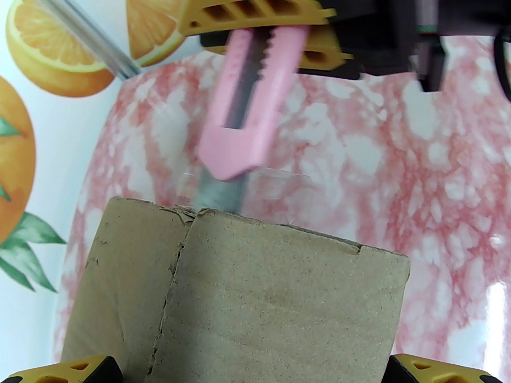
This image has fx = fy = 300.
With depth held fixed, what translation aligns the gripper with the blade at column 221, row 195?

0.2 cm to the left and 4.9 cm up in the end effector's frame.

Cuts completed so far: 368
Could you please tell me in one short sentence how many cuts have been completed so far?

So far, 368 cuts have been completed.

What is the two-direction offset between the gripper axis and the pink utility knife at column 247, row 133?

Adjust 0.6 cm to the right and 6.8 cm up.

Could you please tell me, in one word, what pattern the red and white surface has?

Marbled

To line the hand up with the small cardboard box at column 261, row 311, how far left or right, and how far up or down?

Jog 0.9 cm to the right and 2.5 cm up.

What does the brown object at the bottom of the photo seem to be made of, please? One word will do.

Cardboard

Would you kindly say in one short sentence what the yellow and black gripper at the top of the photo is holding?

It is holding a pink utility knife.

